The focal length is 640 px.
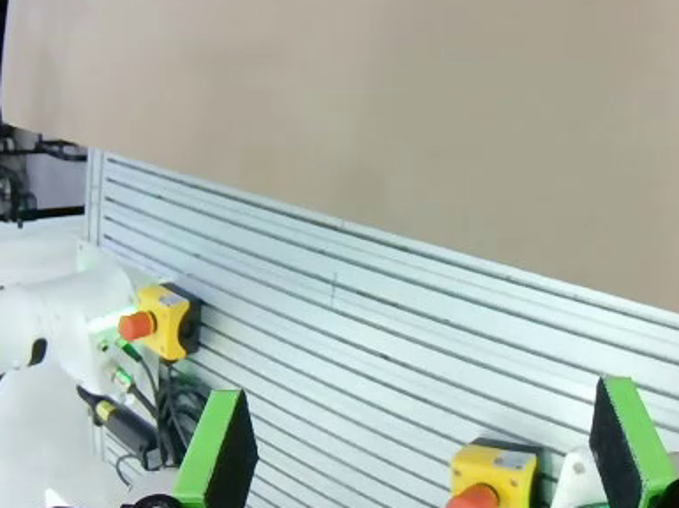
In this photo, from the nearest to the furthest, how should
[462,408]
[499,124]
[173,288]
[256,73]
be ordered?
[499,124] < [256,73] < [462,408] < [173,288]

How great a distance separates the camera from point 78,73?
2.402ft

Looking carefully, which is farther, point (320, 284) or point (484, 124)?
point (320, 284)

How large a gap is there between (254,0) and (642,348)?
455 millimetres

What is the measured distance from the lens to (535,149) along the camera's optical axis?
0.400 m

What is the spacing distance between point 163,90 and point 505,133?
0.375 m

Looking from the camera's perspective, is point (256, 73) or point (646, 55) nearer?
point (646, 55)

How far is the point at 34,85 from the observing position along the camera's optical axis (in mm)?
810

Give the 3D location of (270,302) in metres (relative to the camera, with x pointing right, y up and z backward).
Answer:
(-0.083, -0.059, -0.768)

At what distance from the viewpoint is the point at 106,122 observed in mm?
699

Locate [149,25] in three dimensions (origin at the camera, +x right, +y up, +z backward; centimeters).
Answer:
(-20.7, 23.8, -63.2)

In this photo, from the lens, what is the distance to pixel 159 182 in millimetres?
878

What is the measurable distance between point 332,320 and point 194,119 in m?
0.266

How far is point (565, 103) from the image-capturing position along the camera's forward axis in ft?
1.253

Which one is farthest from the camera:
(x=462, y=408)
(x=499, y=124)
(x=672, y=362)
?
(x=462, y=408)

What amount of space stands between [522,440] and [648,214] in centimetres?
30.4

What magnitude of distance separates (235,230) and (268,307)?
0.105m

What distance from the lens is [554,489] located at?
563 mm

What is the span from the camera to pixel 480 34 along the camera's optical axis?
0.410m

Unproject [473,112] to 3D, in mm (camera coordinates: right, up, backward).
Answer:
(91, 97, -423)

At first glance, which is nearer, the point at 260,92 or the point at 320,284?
the point at 260,92

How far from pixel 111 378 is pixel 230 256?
0.299 meters

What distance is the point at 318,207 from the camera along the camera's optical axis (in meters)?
0.521
